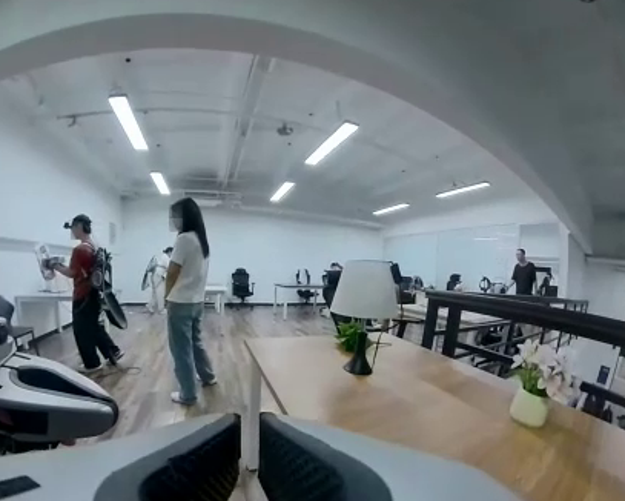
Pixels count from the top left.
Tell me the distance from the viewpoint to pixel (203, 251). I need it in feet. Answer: 5.2 feet.
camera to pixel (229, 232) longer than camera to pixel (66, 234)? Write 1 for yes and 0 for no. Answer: 1
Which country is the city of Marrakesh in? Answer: Morocco
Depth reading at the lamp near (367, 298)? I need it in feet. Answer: 2.3 feet.
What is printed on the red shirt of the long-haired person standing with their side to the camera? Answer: That person's shirt is white, not red.
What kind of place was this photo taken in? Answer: It's a large, bright indoor room with white walls and a wood-look floor, set up like an office or lab.
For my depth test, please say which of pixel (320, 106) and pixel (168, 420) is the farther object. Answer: Pixel (320, 106).
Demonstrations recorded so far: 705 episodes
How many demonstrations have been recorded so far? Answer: 705 episodes
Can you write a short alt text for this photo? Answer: Wide-angle view of a bright workspace with several people, desks and office chairs, and a table in the foreground.
